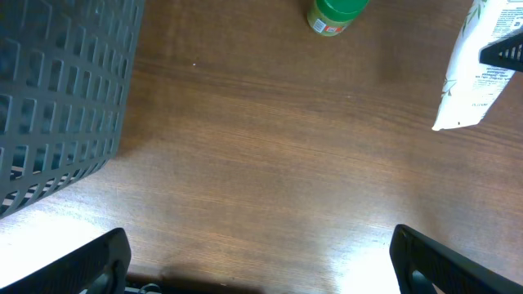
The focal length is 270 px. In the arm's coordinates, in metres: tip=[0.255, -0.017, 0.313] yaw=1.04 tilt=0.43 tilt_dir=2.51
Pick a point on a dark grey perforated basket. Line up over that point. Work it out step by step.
Dark grey perforated basket: at (68, 37)
Going straight down, the gripper lands at: (253, 163)
Offset right in the image ≈ -0.162 m
Offset up in the image ≈ 0.123 m
Image right, in the arm's axes = (cos(yaw), sin(yaw)) = (cos(1.04), sin(1.04)) = (0.506, 0.862)
Image up, in the arm's axes = (-sin(yaw), cos(yaw)) = (-0.862, 0.506)
Move = offset right · image right + offset up · image up = -0.162 · (0.506, 0.862) + 0.123 · (-0.862, 0.506) = (-0.188, -0.077) m
Target = tip + move = (0.255, -0.017) + (-0.188, -0.077) = (0.067, -0.094) m
Distance to move = √((-0.188)² + (-0.077)²) = 0.203 m
Lined up before the move (within 0.02 m)? 0.203 ≥ 0.02, so no
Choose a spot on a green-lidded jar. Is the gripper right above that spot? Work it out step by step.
Green-lidded jar: at (333, 13)
Going straight down, the gripper lands at: (253, 163)
Offset right in the image ≈ 0.102 m
Offset up in the image ≈ 0.203 m
Image right, in the arm's axes = (cos(yaw), sin(yaw)) = (cos(1.04), sin(1.04)) = (0.506, 0.862)
Image up, in the arm's axes = (-sin(yaw), cos(yaw)) = (-0.862, 0.506)
Move = offset right · image right + offset up · image up = 0.102 · (0.506, 0.862) + 0.203 · (-0.862, 0.506) = (-0.123, 0.191) m
Target = tip + move = (0.255, -0.017) + (-0.123, 0.191) = (0.132, 0.174) m
Distance to move = √((-0.123)² + 0.191²) = 0.227 m
Lined up (within 0.02 m)? 0.227 ≥ 0.02, so no
